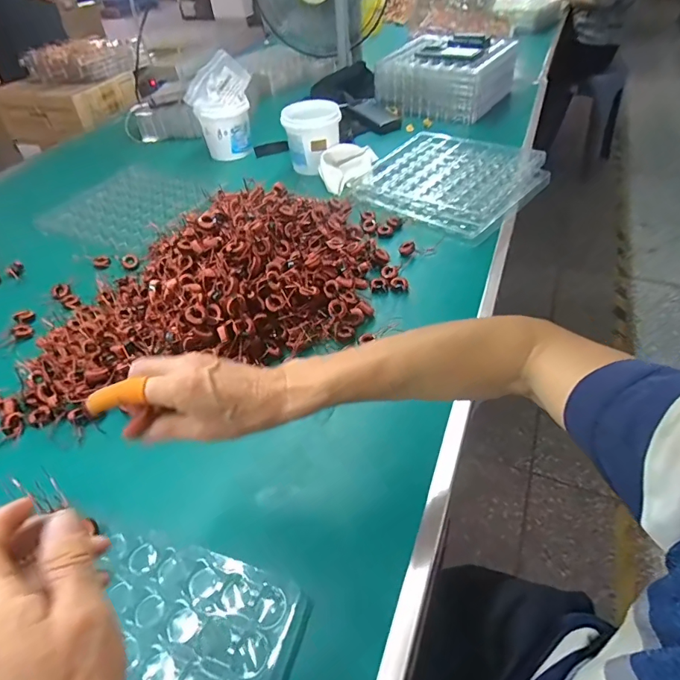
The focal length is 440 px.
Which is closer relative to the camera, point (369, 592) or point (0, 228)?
point (369, 592)

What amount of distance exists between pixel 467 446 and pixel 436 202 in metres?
0.716

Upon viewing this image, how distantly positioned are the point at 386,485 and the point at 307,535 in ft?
0.318

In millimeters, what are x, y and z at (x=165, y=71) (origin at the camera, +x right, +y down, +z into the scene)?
(-615, -947, 1556)

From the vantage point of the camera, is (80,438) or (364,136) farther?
(364,136)

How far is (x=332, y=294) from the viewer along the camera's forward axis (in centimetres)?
61.5

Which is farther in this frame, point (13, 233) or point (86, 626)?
point (13, 233)

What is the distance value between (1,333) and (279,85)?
110.1 centimetres

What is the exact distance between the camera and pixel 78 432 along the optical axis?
1.743 feet

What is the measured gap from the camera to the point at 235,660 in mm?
350

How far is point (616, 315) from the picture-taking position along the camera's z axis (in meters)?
1.564

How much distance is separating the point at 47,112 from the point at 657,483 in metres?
1.866

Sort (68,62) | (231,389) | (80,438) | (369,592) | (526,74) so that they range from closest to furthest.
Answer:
1. (231,389)
2. (369,592)
3. (80,438)
4. (68,62)
5. (526,74)

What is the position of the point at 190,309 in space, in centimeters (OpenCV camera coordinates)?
(-18.0, -3.6, 53.0)

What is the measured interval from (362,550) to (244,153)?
934mm

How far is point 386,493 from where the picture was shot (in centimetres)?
46.6

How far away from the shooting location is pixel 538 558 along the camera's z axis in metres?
1.048

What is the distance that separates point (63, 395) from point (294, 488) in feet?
1.037

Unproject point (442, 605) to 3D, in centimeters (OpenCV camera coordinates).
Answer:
(10.7, 27.8, 46.0)

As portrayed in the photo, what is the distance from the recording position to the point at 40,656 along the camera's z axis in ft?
0.661

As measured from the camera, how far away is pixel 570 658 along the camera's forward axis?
417mm

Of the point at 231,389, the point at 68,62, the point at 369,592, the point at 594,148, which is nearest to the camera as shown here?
the point at 231,389

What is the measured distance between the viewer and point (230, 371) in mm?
347
